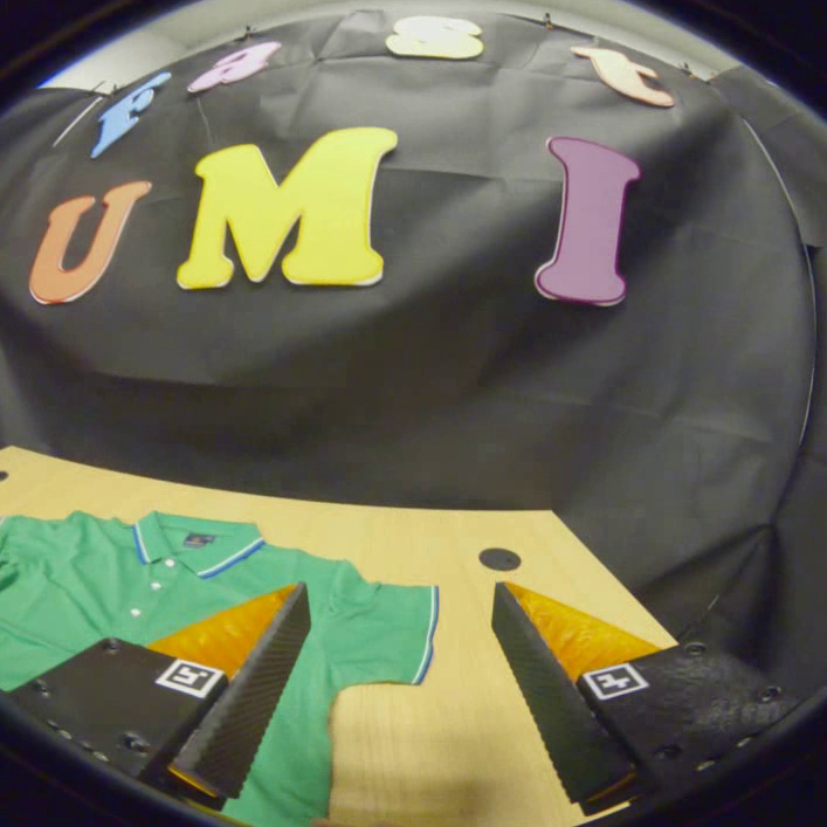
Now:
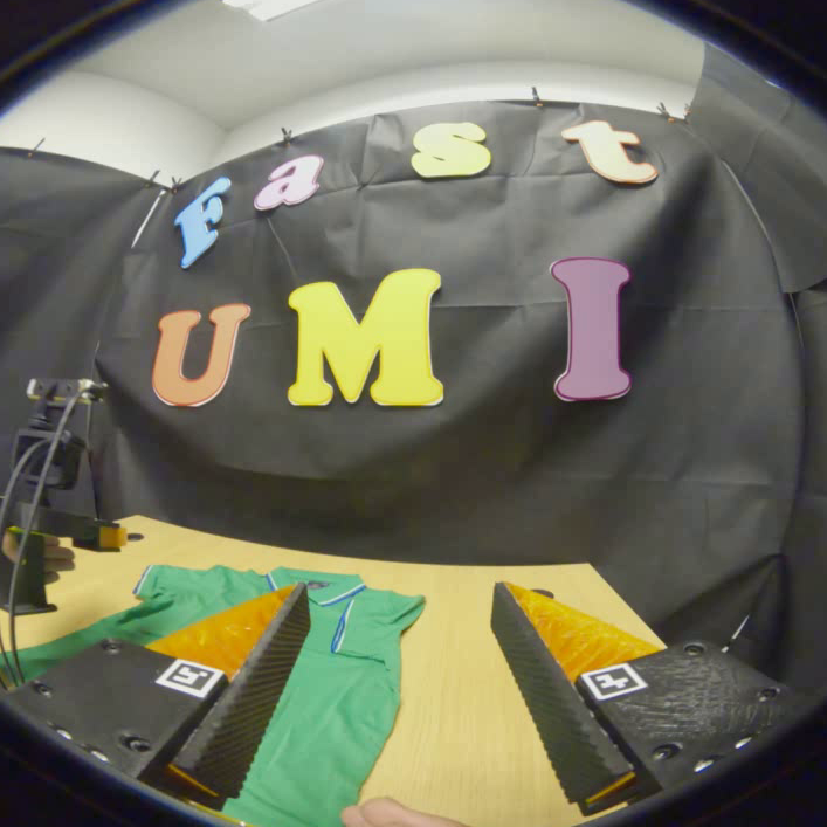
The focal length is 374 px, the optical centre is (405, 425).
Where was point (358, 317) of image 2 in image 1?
[279, 179]
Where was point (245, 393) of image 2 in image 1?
[127, 281]
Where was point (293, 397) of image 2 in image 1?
[182, 278]
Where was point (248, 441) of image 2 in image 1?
[124, 341]
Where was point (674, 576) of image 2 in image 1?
[655, 535]
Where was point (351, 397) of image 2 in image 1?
[257, 274]
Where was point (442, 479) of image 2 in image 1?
[369, 389]
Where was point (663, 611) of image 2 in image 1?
[640, 578]
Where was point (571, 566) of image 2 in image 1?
[531, 515]
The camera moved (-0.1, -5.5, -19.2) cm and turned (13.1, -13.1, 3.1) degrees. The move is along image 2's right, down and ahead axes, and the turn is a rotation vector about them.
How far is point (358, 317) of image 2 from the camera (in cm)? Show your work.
Same point in image 1: (279, 179)
Lens distortion: too large to triangulate
Depth ≈ 76.5 cm
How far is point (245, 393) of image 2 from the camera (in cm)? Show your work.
Same point in image 1: (127, 281)
Lens distortion: too large to triangulate
Depth ≈ 81.4 cm
